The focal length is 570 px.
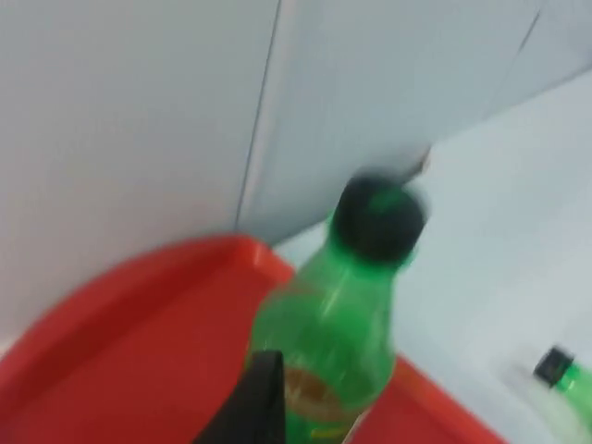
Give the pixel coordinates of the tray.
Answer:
[112, 351]

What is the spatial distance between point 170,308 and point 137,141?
0.14 m

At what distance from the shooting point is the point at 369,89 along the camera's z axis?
1.583 ft

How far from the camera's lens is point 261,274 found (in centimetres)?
46.0

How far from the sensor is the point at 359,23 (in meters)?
0.41

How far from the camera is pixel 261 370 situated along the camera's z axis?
0.10 meters

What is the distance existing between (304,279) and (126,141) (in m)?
0.18

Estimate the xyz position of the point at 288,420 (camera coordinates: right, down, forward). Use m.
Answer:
(-0.004, 0.070, 0.213)

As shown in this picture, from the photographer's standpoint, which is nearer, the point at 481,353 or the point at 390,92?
the point at 481,353

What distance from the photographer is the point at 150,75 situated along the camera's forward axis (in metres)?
0.31

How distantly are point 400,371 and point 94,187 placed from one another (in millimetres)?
250

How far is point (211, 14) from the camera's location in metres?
0.31

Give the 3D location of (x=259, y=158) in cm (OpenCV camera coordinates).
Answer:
(-3.1, -5.7, 43.6)

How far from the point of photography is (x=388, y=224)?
0.17 meters

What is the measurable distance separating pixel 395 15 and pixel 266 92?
0.416 feet

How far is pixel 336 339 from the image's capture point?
8.00 inches

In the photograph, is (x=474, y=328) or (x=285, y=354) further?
(x=474, y=328)

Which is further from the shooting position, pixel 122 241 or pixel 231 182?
pixel 231 182
